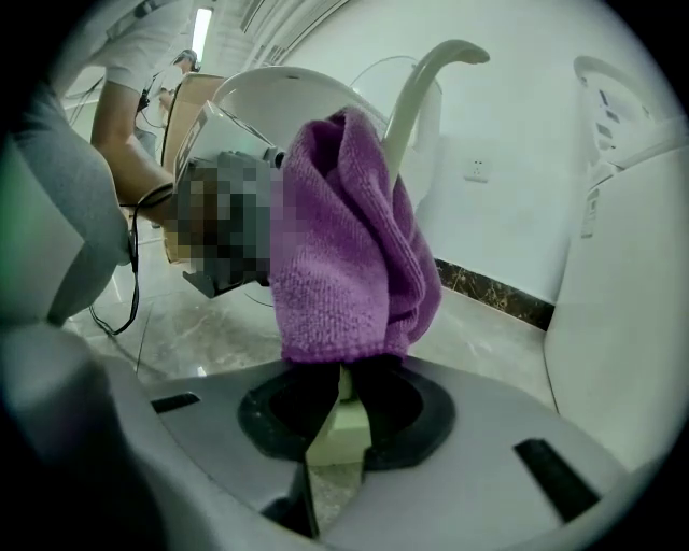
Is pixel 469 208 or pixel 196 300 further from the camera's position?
pixel 469 208

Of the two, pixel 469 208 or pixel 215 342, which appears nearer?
pixel 215 342

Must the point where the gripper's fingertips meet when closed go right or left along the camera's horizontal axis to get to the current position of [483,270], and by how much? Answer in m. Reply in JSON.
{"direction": "right", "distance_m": 0.492}

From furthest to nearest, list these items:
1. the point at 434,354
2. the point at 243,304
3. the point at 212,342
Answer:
the point at 243,304
the point at 434,354
the point at 212,342

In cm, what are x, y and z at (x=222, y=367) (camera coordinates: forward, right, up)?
(16.8, -16.8, -13.0)

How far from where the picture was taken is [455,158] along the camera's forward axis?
458 mm

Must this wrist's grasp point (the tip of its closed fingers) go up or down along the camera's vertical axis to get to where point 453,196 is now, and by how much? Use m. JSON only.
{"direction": "up", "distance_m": 0.330}

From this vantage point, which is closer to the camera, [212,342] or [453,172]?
[212,342]

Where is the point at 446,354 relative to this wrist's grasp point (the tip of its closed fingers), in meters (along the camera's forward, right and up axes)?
(0.150, 0.195, -0.104)

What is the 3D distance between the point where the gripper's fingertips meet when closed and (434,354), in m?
0.25

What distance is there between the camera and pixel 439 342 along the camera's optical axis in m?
0.29

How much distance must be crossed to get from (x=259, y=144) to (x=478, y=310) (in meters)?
0.64

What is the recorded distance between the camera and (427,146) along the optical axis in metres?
0.37

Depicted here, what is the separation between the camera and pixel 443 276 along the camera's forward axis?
0.58m

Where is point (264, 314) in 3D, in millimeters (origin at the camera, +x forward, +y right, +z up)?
(290, -160, -85)

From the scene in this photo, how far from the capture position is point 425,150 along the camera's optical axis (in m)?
0.37

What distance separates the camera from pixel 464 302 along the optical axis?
0.47 metres

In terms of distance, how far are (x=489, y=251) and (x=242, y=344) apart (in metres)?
0.71

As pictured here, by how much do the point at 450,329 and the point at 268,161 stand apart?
17.43 inches

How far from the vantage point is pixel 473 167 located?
424mm

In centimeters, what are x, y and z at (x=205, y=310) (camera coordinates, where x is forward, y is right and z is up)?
(26.0, -28.5, -7.9)

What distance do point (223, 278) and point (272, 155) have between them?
113mm

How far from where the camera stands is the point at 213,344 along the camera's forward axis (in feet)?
0.64

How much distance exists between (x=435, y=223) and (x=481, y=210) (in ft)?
0.58

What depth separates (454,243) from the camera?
0.53 metres

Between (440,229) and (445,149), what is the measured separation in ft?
1.05

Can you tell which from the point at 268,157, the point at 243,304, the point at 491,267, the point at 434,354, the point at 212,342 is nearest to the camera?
the point at 268,157
